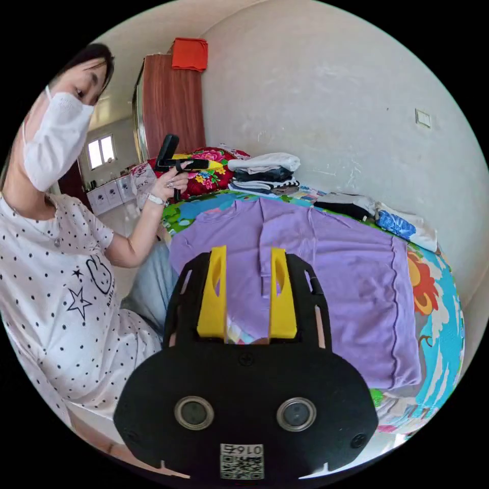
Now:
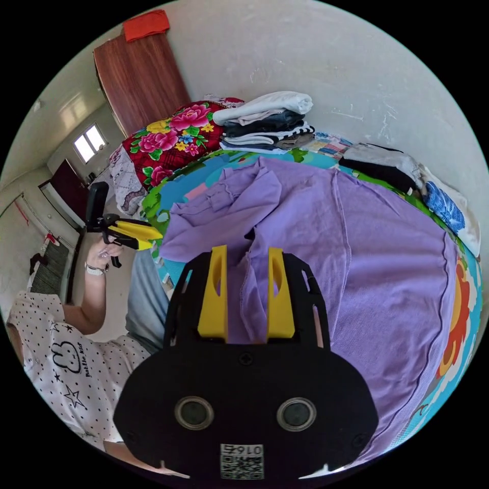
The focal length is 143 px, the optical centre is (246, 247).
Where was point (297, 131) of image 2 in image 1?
[287, 183]
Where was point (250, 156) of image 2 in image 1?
[252, 196]
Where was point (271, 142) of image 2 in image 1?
[268, 188]
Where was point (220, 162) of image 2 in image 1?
[229, 197]
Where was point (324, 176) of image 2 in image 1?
[303, 210]
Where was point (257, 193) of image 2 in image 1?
[260, 215]
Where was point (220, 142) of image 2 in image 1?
[228, 184]
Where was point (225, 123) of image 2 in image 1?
[236, 169]
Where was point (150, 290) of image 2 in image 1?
[158, 278]
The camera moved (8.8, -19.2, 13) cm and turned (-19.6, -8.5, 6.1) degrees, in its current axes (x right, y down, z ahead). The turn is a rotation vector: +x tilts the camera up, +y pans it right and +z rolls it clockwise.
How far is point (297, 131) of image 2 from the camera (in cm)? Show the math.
Same point in image 1: (287, 183)
Lens distortion: too large to triangulate
Estimated depth ≈ 53.5 cm
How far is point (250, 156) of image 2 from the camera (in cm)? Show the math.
Same point in image 1: (252, 196)
Lens distortion: too large to triangulate
Estimated depth ≈ 59.4 cm
